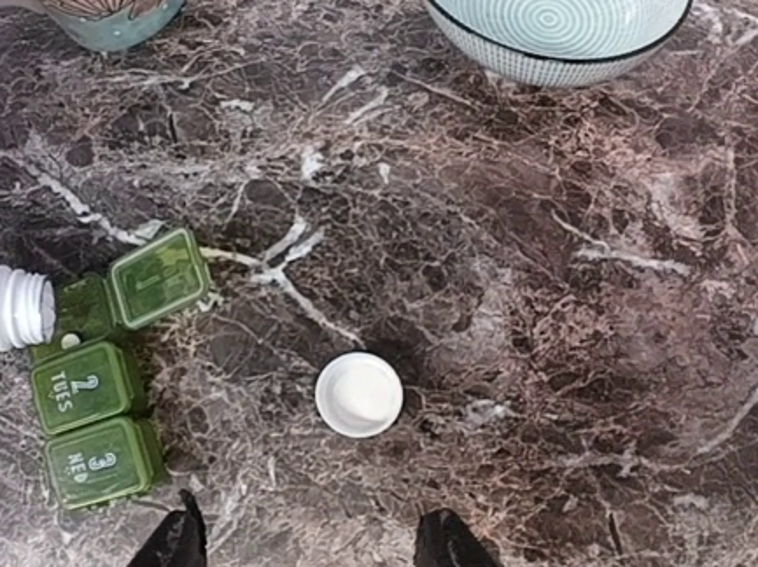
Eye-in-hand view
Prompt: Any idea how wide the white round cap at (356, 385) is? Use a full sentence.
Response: Width-wise, the white round cap at (356, 385) comes in at 3.0 centimeters.

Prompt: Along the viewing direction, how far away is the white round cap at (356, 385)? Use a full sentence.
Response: The white round cap at (356, 385) appears at a camera distance of 20.4 centimeters.

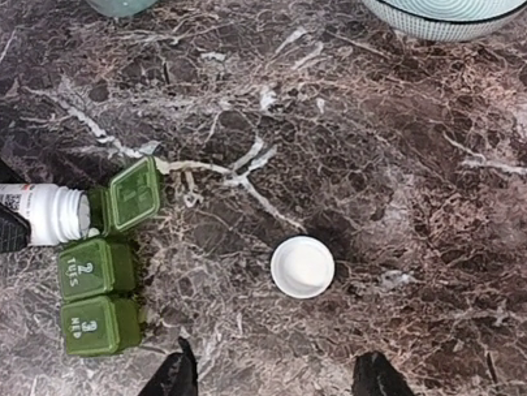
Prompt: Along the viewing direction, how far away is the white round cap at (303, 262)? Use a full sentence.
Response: The white round cap at (303, 262) appears at a camera distance of 20.8 centimeters.

